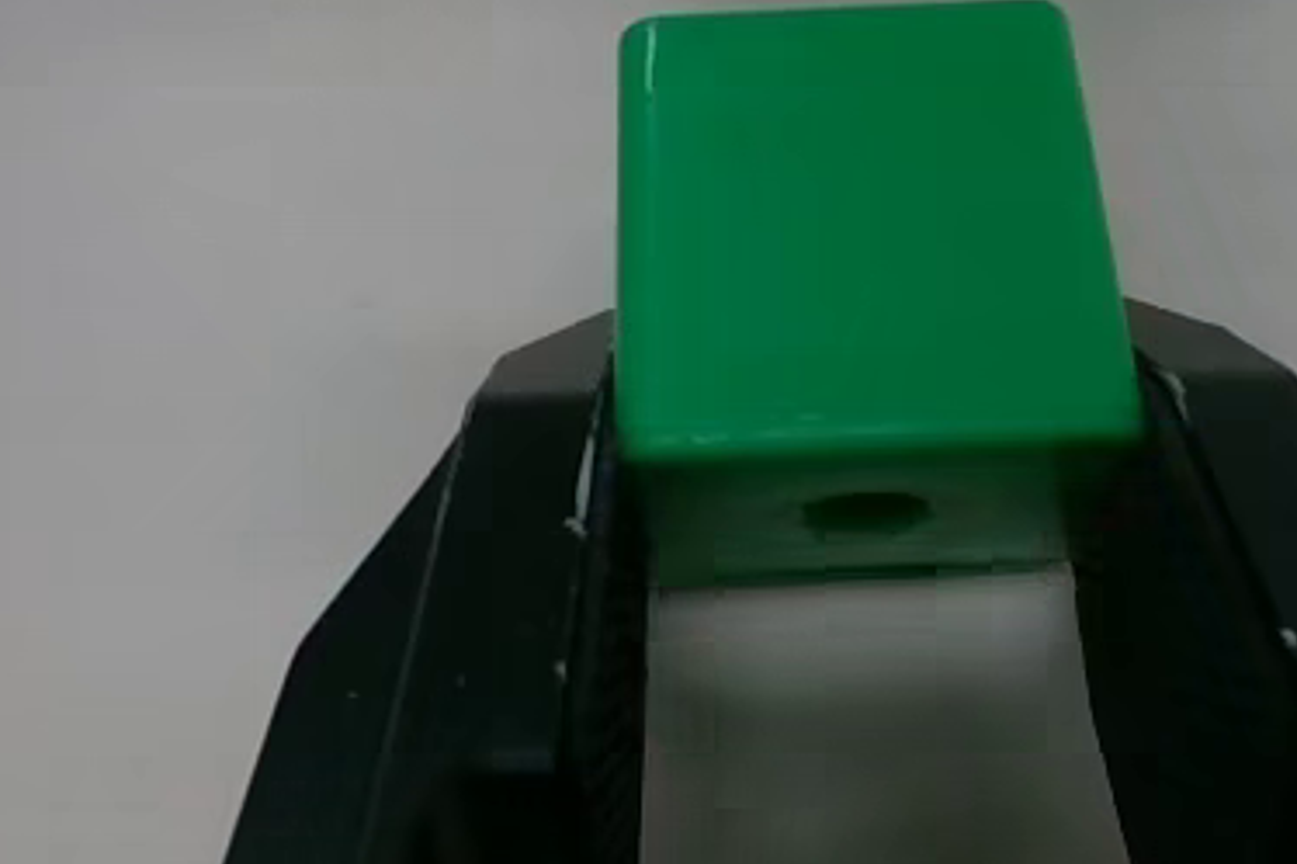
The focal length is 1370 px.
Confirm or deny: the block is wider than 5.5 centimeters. no
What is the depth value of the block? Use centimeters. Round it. 7 centimeters
